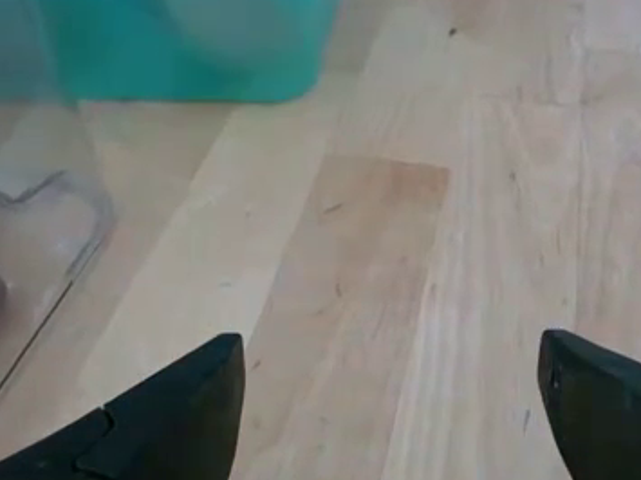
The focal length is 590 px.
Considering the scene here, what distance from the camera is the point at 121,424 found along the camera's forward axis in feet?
0.230

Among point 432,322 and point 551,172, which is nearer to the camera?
point 432,322

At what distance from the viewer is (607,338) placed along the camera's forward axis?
0.544 feet

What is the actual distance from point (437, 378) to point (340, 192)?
80 millimetres

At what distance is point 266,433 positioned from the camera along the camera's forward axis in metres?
0.158

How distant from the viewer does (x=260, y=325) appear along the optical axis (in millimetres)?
180

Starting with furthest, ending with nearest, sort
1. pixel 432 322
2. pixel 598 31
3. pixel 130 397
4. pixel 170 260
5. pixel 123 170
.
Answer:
pixel 598 31
pixel 123 170
pixel 170 260
pixel 432 322
pixel 130 397

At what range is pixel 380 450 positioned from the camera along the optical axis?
15.2 centimetres

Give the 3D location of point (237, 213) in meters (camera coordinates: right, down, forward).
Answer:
(-0.030, -0.009, 0.212)

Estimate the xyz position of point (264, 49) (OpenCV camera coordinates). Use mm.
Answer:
(-22, -75, 233)

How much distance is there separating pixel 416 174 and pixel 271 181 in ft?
0.176

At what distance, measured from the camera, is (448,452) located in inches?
5.90

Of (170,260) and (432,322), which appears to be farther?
(170,260)

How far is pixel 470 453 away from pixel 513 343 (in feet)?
0.118

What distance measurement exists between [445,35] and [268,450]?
20.5 cm

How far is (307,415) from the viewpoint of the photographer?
160 millimetres

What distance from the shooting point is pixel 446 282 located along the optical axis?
18.4 centimetres

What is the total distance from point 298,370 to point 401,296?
40mm

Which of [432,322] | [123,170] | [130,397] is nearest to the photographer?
[130,397]

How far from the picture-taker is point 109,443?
0.215 feet

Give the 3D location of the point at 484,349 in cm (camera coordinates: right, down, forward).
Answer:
(4.8, 3.2, 16.7)

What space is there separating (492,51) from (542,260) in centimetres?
11.9

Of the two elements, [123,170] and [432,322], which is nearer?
[432,322]
